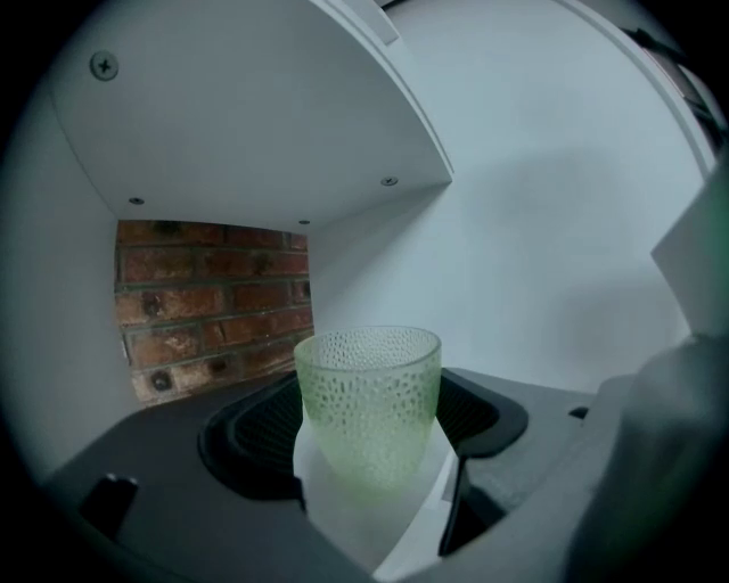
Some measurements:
The range from the camera to point [300, 224] is 21.9 cm.
The camera sees point [396, 140] at a depth of 8.5 cm.
Of point [214, 344] and point [464, 188], the one farther from the camera is point [214, 344].
From the lens, point [486, 349] is about 13.3 cm away.
In this image, the depth of point [463, 290] is roughly 14.0 cm.
Point [448, 218] appears at a camera distance of 13.9 cm.
